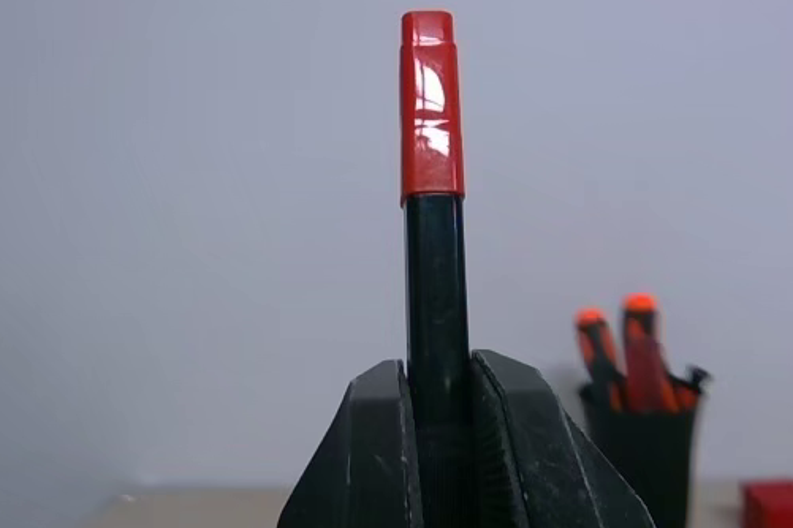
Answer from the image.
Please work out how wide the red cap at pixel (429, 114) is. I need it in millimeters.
Close to 10 mm.

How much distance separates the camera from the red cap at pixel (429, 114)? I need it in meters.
0.11 m, roughly.

